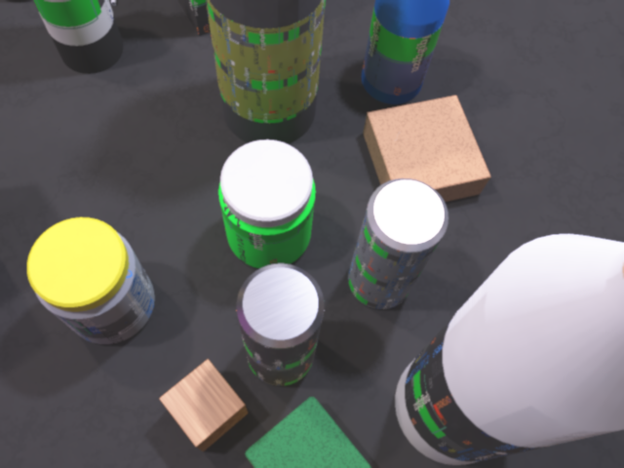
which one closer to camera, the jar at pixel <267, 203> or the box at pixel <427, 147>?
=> The jar.
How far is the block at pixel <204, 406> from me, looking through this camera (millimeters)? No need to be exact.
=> 434 mm.
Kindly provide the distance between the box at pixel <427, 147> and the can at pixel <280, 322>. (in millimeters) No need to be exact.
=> 244 mm.
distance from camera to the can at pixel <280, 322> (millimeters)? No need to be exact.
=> 367 mm.
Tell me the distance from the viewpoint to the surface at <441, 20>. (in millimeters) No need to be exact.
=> 508 mm.
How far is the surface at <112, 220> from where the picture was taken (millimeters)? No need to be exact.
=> 534 mm.
